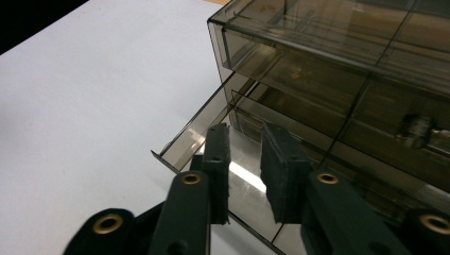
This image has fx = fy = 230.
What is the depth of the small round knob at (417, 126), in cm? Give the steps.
Actual span ≈ 1.3 cm
Opposite edges: (408, 147), (422, 115)
Span in the image = sqrt((422 - 408)^2 + (147 - 115)^2) = 35 px
Distance from the camera = focal length * actual span / span in the image = 230 * 1.3 / 35 = 8.5 cm
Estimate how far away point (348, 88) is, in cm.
9.7
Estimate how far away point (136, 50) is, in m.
0.30
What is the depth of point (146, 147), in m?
0.21
